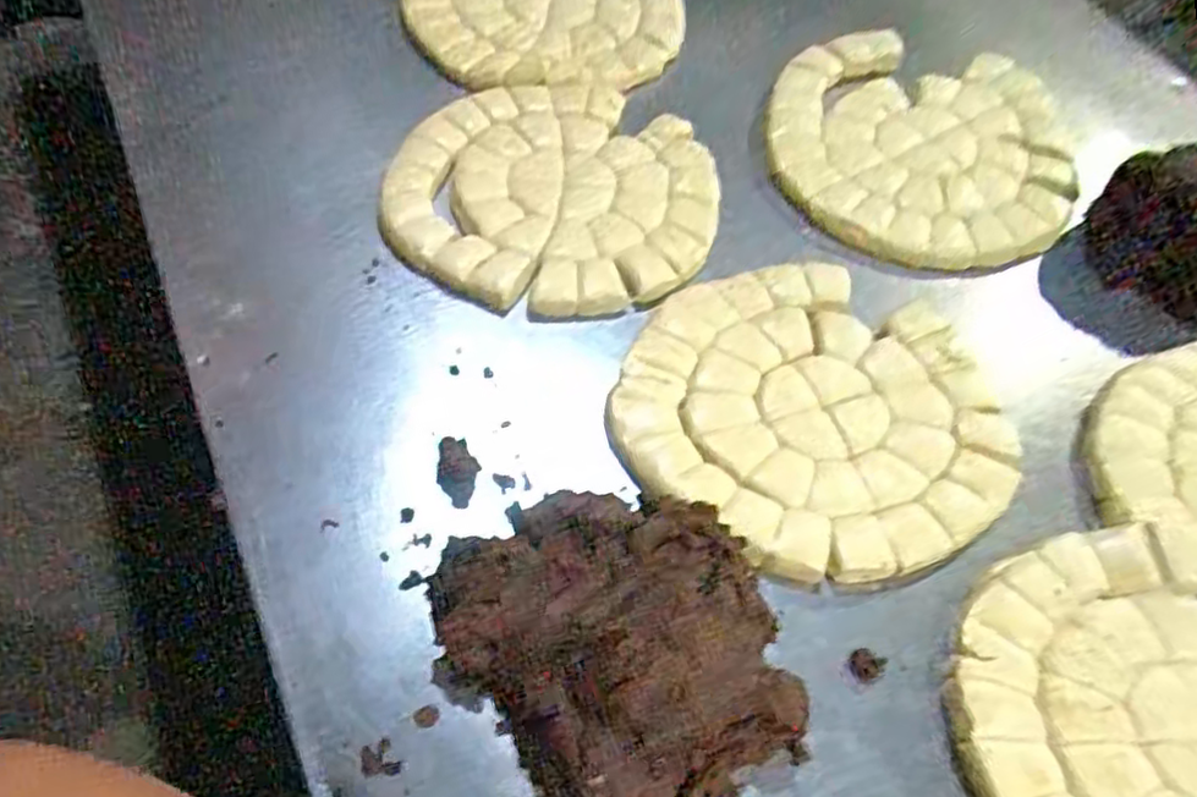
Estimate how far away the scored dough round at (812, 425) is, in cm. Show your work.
Endpoints: (604, 427), (1015, 427)
True size ≈ 36.3 cm
Apparent size = 1015 - 604 = 411 px
Focal length ≈ 810 px
Distance from the camera = focal length × true size / apparent size = 810 × 36.3 / 411 = 71.5 cm
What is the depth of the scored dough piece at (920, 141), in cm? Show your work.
Endpoints: (766, 155), (1074, 155)
True size ≈ 34.5 cm
Apparent size = 1074 - 766 = 308 px
Distance from the camera = focal length × true size / apparent size = 810 × 34.5 / 308 = 90.7 cm
